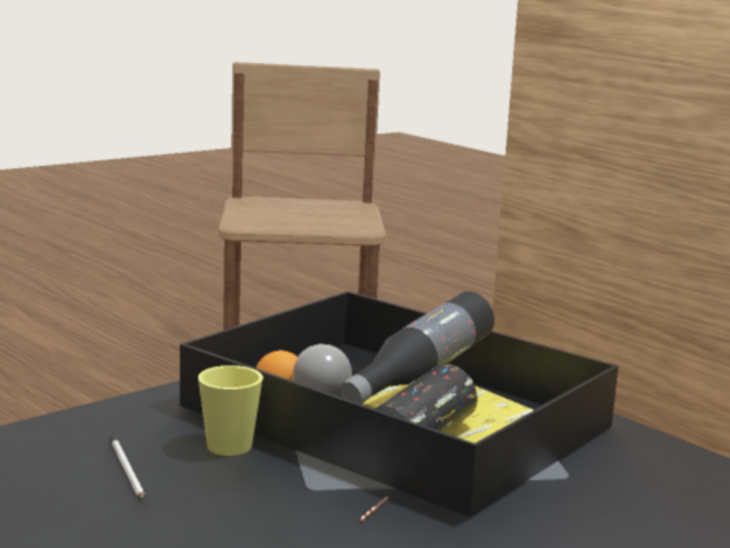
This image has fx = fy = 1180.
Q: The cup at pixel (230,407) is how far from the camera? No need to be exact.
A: Relative to the camera, the cup at pixel (230,407) sits at a depth of 122 centimetres.
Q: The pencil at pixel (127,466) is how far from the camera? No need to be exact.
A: Relative to the camera, the pencil at pixel (127,466) sits at a depth of 119 centimetres.
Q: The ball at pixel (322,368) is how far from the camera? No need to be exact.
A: Relative to the camera, the ball at pixel (322,368) sits at a depth of 130 centimetres.
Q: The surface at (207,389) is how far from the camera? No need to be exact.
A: Relative to the camera, the surface at (207,389) sits at a depth of 122 centimetres.
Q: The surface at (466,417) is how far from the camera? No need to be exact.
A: Relative to the camera, the surface at (466,417) sits at a depth of 128 centimetres.
